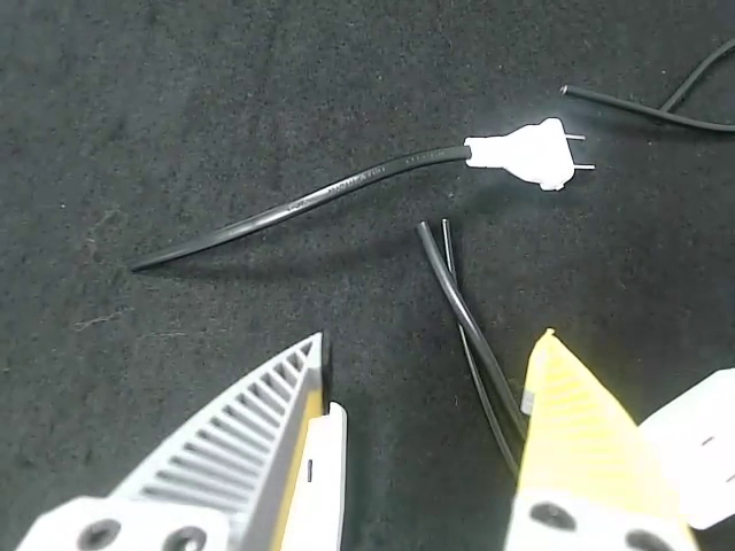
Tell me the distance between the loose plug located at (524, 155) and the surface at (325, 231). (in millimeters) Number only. 74
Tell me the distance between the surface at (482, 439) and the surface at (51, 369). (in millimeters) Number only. 145
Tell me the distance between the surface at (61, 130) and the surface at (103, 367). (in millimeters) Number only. 94
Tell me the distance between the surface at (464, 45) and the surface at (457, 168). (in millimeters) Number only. 54
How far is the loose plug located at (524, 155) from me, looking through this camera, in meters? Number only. 0.180
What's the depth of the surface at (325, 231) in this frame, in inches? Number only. 7.4
